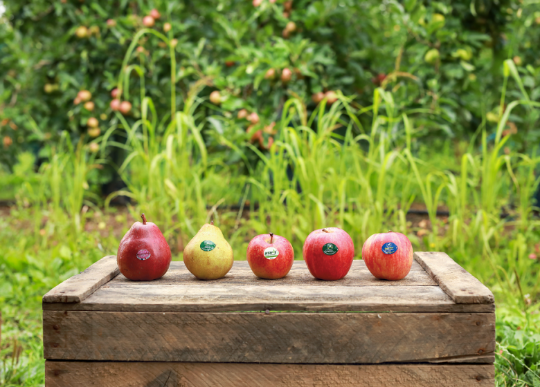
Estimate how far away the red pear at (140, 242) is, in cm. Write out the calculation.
Edge pixels: (142, 213), (142, 280)
Actual size ≈ 17.5 cm
Size in pixels = 280 - 213 = 67 px
Focal length ≈ 460 px
Distance = focal length × actual size / size in pixels = 460 × 17.5 / 67 = 120.1 cm
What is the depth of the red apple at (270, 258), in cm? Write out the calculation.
Edge pixels: (246, 255), (294, 256)
Actual size ≈ 12.5 cm
Size in pixels = √((294 - 246)² + (256 - 255)²) = 48 px
Distance = focal length × actual size / size in pixels = 460 × 12.5 / 48 = 119.8 cm
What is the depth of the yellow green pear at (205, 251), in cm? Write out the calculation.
Edge pixels: (187, 269), (222, 233)
Actual size ≈ 13.0 cm
Size in pixels = √((222 - 187)² + (269 - 233)²) = 50 px
Distance = focal length × actual size / size in pixels = 460 × 13.0 / 50 = 119.6 cm
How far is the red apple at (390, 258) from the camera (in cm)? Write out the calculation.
Edge pixels: (362, 255), (413, 255)
Actual size ≈ 13.2 cm
Size in pixels = 413 - 362 = 51 px
Distance = focal length × actual size / size in pixels = 460 × 13.2 / 51 = 119.1 cm
